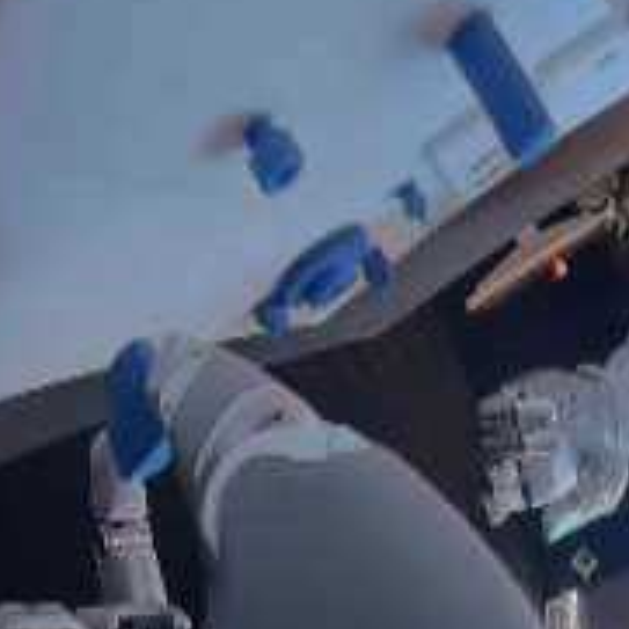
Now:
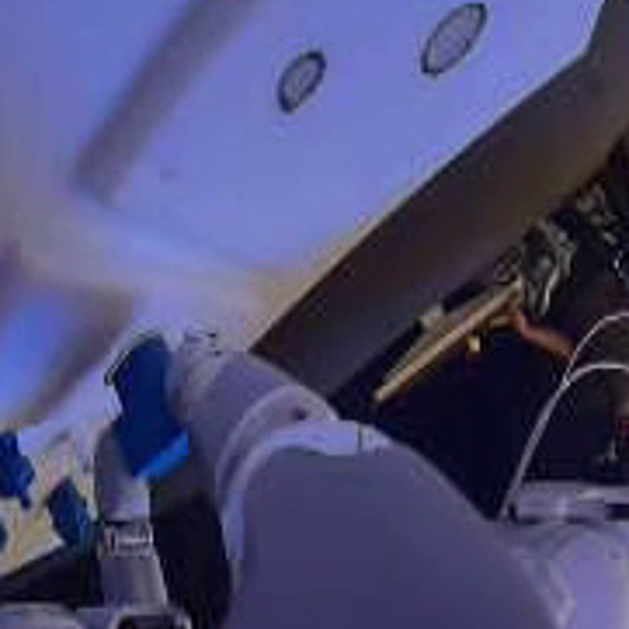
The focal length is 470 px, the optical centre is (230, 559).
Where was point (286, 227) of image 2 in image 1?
[556, 116]
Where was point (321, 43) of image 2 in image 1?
[615, 49]
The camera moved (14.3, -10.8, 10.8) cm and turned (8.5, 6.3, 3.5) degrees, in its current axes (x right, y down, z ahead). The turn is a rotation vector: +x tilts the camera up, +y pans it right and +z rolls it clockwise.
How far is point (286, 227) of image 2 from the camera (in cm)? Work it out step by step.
Same point in image 1: (556, 116)
Lens distortion: too large to triangulate
Estimated depth: about 13.9 cm
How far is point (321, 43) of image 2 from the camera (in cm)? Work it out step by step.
Same point in image 1: (615, 49)
Lens distortion: too large to triangulate
Estimated depth: about 7.1 cm
